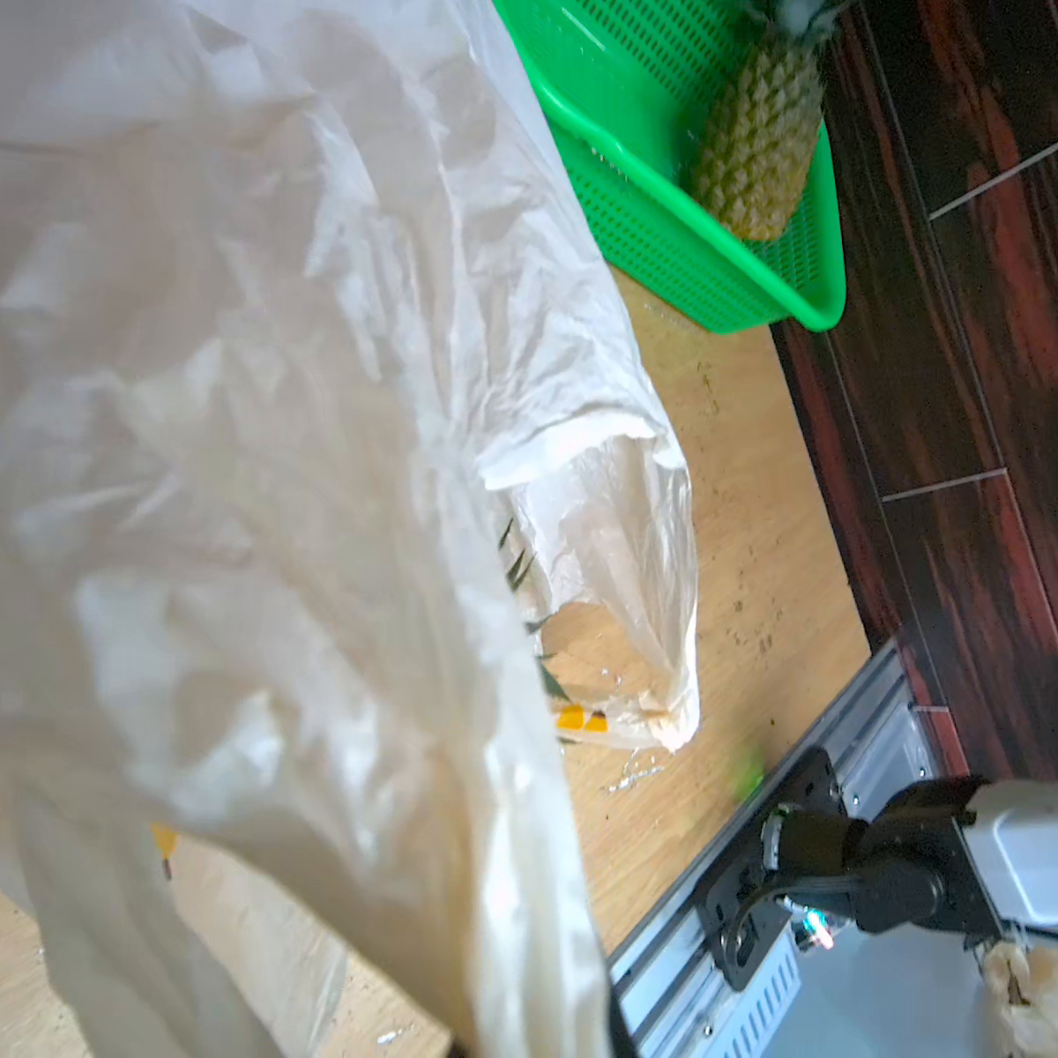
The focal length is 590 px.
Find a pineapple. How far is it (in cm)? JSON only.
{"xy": [768, 112], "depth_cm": 46.6}
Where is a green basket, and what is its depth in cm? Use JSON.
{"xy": [627, 63], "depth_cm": 50.9}
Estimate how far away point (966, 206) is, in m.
0.518
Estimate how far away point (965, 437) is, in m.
0.558
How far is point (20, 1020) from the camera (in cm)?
19.6
